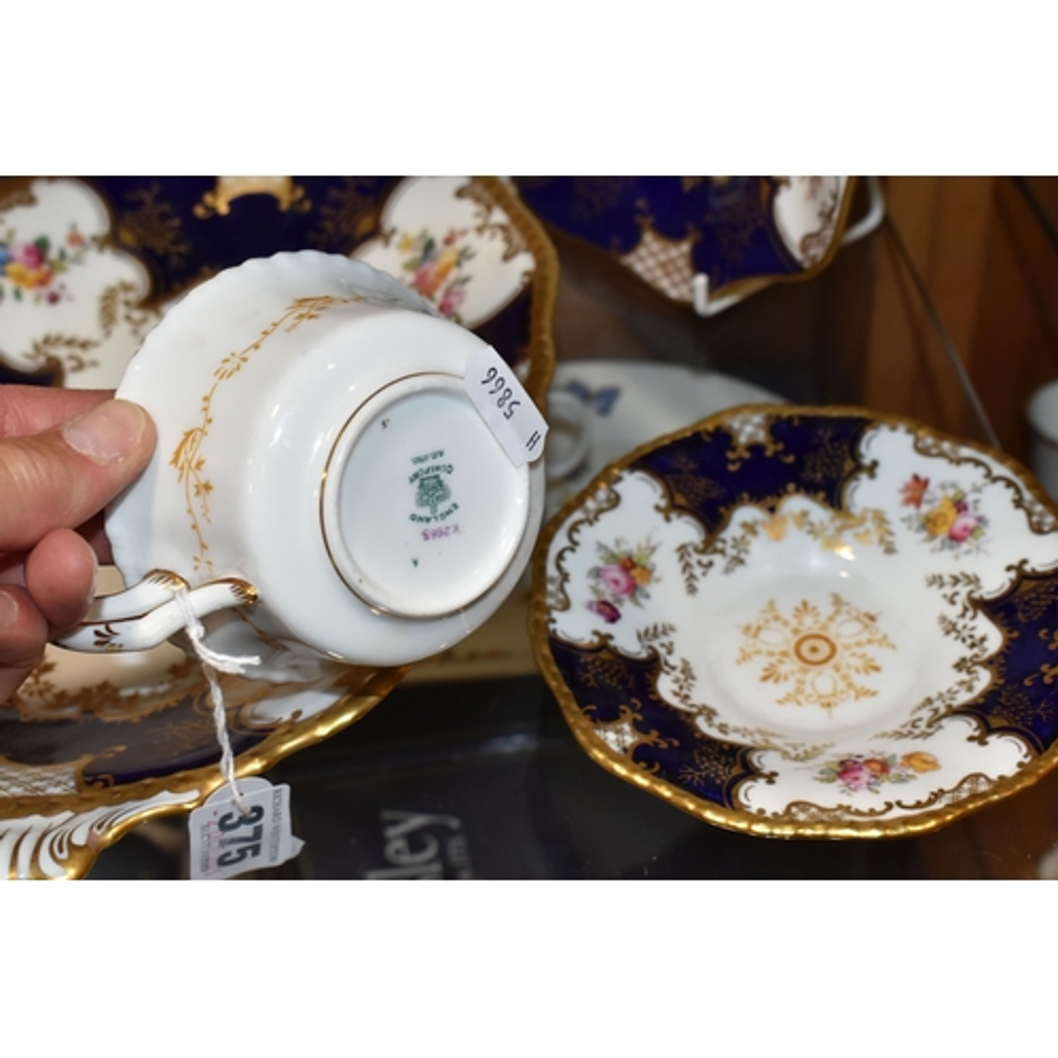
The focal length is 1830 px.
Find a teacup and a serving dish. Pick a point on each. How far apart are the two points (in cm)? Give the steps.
Teacup: at (314, 475), depth ~ 36.0 cm
Serving dish: at (701, 227), depth ~ 54.6 cm
Difference across the image ~ 12.3 cm
Depth difference = 54.6 - 36.0 = 18.6 cm
Distance = sqrt(difference across the image**2 + depth difference**2) = sqrt(12.3**2 + 18.6**2) = 22.3 cm
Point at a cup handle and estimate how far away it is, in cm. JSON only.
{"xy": [151, 612], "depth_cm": 36.3}
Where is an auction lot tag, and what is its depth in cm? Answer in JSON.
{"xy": [504, 405], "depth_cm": 38.4}
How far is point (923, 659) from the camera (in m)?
0.450
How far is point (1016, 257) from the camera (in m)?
0.562
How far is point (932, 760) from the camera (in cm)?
40.7
